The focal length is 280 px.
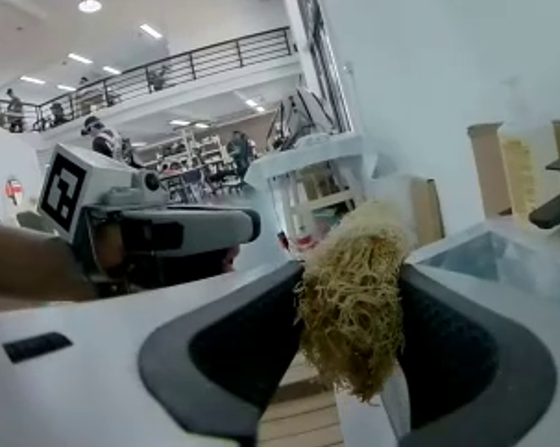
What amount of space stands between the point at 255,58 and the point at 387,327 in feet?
22.72

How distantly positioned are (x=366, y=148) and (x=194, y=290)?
144.0 cm

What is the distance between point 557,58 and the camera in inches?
11.53

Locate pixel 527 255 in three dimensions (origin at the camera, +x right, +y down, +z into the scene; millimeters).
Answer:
(441, 94, 403)

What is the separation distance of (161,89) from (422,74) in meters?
7.19

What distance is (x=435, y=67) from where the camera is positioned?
0.75m

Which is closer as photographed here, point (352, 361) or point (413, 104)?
point (352, 361)

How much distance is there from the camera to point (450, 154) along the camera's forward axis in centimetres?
86.7

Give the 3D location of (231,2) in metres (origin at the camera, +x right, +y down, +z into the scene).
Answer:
(-1.378, -4.789, 5.104)

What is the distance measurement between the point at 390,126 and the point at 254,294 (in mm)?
1566

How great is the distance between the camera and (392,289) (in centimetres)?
10.2

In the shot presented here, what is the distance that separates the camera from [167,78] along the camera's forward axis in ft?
20.97

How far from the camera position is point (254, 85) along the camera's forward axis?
236.24 inches

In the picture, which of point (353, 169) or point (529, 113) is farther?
point (353, 169)

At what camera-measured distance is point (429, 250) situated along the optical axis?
21.43 inches

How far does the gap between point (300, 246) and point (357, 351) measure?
3.448 ft

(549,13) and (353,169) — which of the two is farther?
(353,169)

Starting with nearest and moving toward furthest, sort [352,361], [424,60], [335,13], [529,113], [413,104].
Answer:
1. [352,361]
2. [529,113]
3. [424,60]
4. [413,104]
5. [335,13]

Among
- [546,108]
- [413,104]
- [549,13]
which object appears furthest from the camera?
[413,104]

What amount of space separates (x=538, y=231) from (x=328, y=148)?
1.11 m

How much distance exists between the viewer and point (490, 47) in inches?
18.02

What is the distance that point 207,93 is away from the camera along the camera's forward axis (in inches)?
246.19

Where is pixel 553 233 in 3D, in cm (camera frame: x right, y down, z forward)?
(49.2, 5.9, 37.7)
